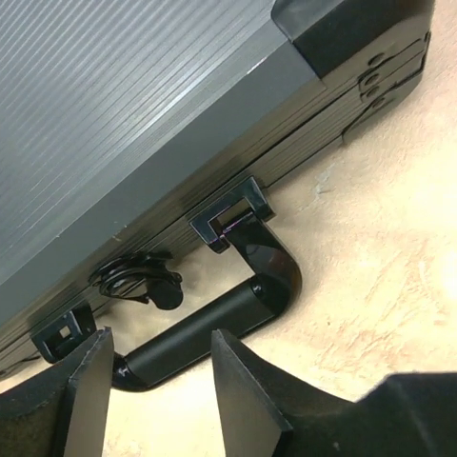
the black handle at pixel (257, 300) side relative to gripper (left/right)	right
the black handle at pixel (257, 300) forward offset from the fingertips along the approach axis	4.6 centimeters
